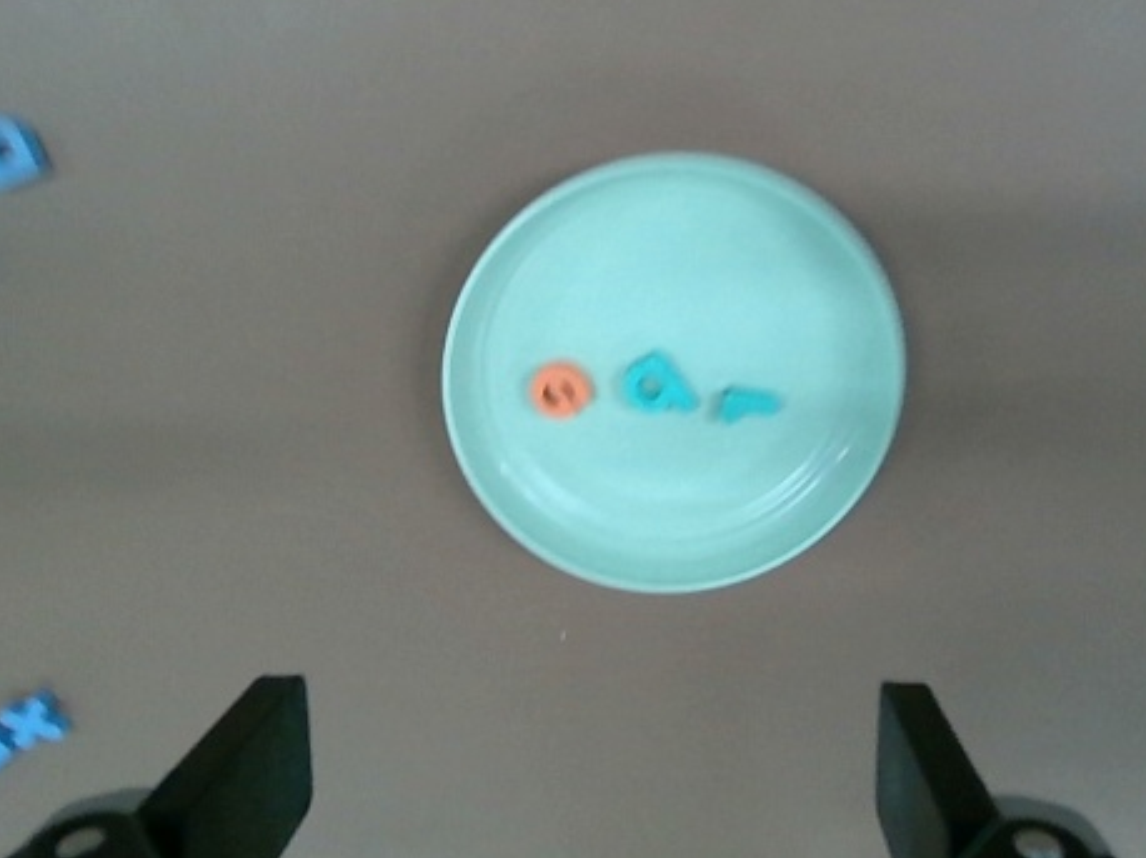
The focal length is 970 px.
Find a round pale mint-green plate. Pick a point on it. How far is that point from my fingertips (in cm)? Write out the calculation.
Where the fingertips would meet: at (603, 704), depth ≈ 16.4 cm
Round pale mint-green plate: at (706, 261), depth ≈ 42.3 cm
Forward = object depth - fingertip depth = 42.3 - 16.4 = 25.9 cm
Right of the fingertips ≈ 2.8 cm
Down from the fingertips ≈ -9.9 cm
Total distance = √(forward² + right² + down²) = √(25.9² + 2.8² + (-9.9)²) = 27.9 cm
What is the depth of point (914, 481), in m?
0.47
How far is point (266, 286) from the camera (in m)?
0.42
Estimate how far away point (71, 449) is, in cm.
43.9
